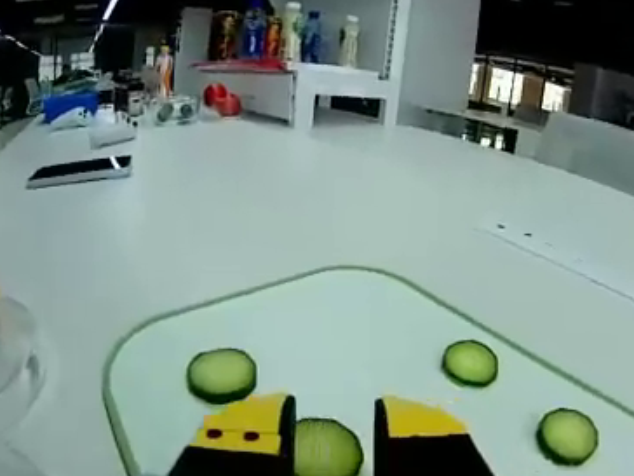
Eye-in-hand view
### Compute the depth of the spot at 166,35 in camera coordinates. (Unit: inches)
202.3 inches

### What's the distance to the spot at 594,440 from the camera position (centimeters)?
11.6 centimeters

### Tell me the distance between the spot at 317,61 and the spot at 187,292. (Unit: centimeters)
110.7 centimeters

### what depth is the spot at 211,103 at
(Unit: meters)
0.918 meters

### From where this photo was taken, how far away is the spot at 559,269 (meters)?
0.285 meters

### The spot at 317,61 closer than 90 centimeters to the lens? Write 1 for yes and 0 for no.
0

